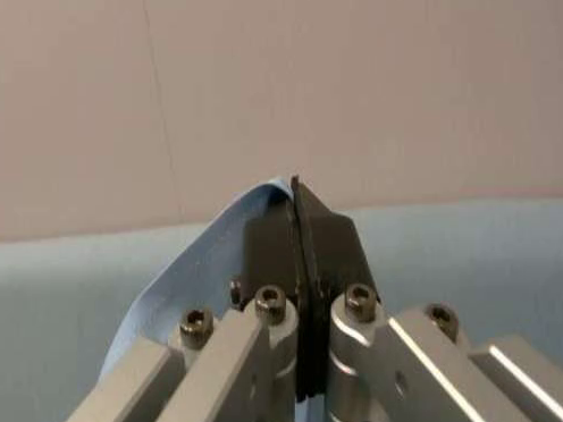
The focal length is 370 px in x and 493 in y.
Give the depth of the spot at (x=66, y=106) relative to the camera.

583 mm.

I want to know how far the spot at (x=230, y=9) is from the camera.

494 mm.

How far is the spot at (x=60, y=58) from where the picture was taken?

571 mm.

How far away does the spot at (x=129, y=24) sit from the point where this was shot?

531 mm.

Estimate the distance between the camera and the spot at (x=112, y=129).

576 mm.

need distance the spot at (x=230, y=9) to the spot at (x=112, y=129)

244 mm.

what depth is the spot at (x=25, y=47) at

587 mm.

